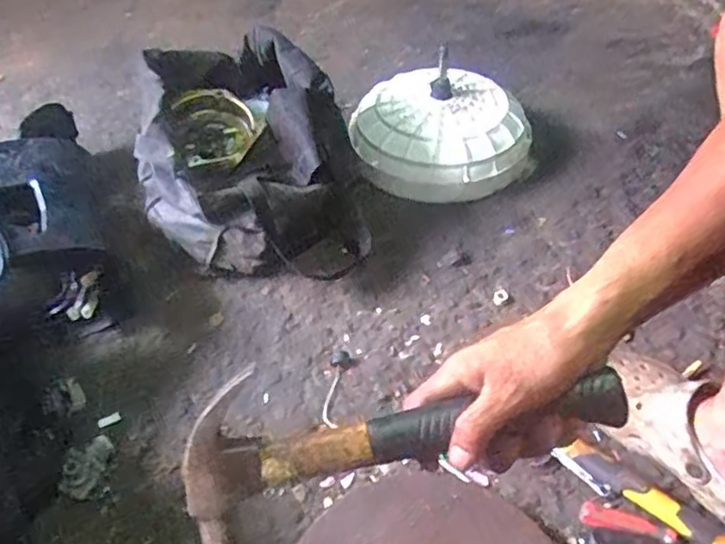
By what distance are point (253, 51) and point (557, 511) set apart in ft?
2.364

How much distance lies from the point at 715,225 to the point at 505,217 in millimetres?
593

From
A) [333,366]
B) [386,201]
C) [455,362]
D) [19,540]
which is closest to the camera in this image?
[455,362]

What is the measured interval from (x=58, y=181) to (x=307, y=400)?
45.3cm

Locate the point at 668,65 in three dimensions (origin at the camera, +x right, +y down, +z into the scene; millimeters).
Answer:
(628, -423, 1338)

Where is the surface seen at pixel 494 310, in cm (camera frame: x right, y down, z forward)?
(17.4, 5.0, 85.8)

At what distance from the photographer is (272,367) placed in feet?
2.607

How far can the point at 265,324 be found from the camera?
0.846 meters

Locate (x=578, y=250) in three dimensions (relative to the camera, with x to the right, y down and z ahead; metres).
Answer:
(0.310, -0.030, 0.938)

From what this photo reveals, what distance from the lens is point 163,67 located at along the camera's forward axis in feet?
2.813

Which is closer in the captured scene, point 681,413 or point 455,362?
point 455,362

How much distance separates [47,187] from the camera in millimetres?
854

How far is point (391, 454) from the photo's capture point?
1.354 feet

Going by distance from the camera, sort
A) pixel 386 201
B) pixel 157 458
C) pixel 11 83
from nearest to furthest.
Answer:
pixel 157 458 → pixel 386 201 → pixel 11 83

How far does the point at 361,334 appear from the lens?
0.832m

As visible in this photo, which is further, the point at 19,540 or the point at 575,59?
the point at 575,59

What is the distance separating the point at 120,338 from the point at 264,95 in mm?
394

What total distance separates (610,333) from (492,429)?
0.096m

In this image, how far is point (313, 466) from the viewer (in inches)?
16.03

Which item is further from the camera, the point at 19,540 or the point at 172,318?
the point at 172,318

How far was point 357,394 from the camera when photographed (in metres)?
0.763

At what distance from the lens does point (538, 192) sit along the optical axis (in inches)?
41.22

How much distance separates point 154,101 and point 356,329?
0.379m
